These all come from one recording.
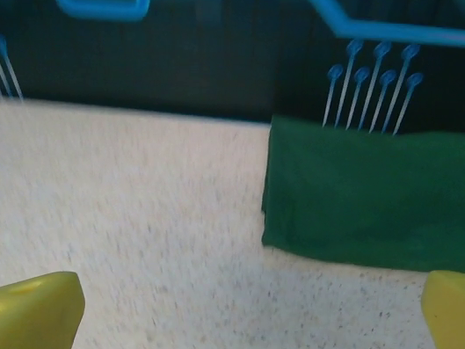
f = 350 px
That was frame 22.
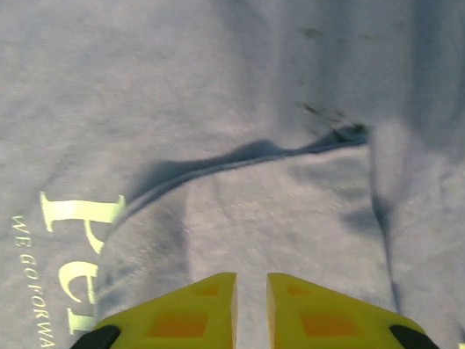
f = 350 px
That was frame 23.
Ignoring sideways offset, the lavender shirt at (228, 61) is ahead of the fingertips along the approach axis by 0.07 meters.
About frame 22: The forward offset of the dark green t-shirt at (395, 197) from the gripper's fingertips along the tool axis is 0.27 meters.
